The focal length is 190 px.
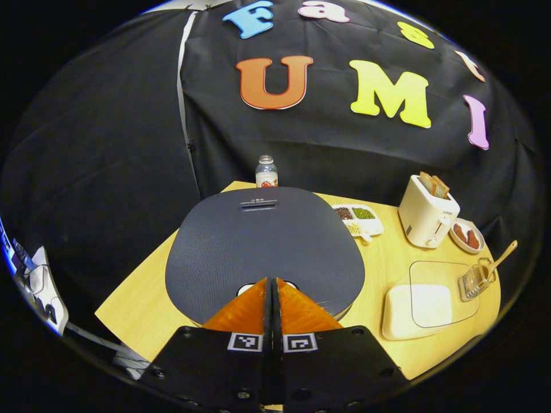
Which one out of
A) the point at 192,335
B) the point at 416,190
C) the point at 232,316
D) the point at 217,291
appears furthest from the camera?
the point at 416,190

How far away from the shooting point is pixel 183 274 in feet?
0.486

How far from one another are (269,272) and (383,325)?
0.843 ft

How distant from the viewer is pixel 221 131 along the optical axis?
0.676m

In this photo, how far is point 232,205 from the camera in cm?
23.7

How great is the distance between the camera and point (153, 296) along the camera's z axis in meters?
0.261

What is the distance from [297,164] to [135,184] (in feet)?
2.241

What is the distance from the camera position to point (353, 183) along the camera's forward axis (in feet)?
2.200

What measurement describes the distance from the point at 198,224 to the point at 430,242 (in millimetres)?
522

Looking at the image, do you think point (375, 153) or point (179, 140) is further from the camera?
point (179, 140)

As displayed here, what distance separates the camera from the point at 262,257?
16.9 cm

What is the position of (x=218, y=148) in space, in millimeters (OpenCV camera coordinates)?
(-248, -288, 735)

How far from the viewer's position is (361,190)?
671 mm

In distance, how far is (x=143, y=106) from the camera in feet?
1.592

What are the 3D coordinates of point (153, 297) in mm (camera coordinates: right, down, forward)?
(-242, 202, 260)

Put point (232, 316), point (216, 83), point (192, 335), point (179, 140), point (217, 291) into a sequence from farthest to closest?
point (179, 140)
point (216, 83)
point (217, 291)
point (232, 316)
point (192, 335)

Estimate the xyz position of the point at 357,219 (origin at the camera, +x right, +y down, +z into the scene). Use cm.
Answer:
(23.7, 4.4, 49.0)

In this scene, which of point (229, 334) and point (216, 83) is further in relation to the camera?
point (216, 83)

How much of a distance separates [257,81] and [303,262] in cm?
71.3

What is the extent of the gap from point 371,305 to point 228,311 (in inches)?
11.67

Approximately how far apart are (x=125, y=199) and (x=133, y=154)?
0.698ft

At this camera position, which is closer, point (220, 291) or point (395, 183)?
point (220, 291)

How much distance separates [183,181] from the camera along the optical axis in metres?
0.790
